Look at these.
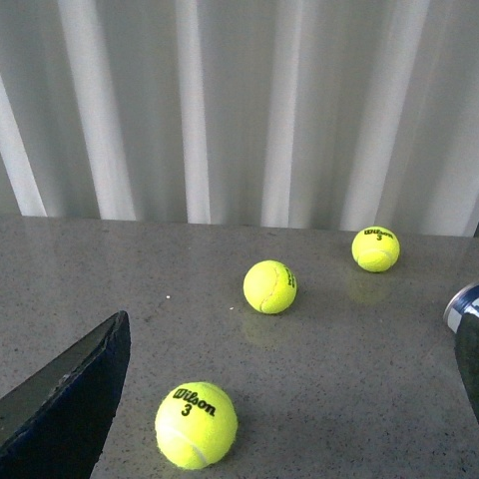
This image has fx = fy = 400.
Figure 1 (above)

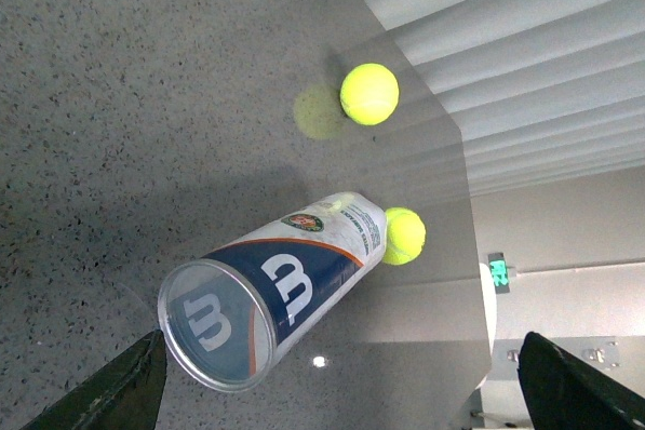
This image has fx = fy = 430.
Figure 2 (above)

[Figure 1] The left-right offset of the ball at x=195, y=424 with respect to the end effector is 5.4 centimeters to the left.
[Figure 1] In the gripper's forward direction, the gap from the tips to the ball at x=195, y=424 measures 12.2 centimeters.
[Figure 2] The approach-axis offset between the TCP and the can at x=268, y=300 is 7.9 centimeters.
